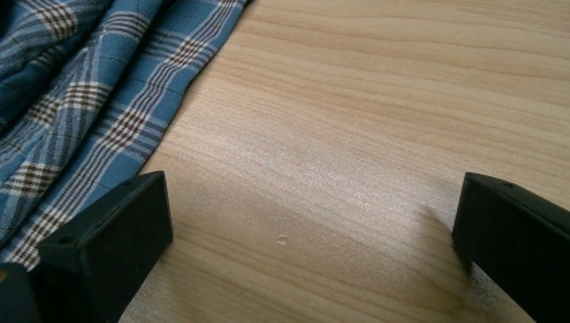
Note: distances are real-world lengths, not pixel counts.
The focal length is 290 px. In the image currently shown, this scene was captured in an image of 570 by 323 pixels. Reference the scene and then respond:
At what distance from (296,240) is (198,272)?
0.112 feet

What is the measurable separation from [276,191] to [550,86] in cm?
12.6

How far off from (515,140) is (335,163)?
72 millimetres

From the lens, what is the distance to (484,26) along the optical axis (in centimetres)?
14.2

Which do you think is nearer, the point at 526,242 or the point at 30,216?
the point at 526,242

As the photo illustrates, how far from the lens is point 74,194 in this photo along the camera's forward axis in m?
0.110

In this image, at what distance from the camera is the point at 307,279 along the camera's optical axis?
0.094 metres

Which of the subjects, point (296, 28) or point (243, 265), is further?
point (296, 28)

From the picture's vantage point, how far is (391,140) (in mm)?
113

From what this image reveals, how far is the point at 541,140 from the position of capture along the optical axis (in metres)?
0.113

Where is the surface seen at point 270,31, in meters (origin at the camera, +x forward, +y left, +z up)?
(0.145, 0.007, 0.064)

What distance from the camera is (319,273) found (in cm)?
9.5

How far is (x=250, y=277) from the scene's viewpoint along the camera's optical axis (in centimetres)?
9.5

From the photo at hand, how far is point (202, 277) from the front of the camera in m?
0.096

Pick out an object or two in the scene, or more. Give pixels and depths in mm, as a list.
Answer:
- cloth (82, 101): 118 mm

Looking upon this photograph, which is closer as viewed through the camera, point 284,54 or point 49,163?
point 49,163

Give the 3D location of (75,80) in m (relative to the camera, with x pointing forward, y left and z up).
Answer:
(0.123, 0.088, 0.034)

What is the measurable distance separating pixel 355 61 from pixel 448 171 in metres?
0.062
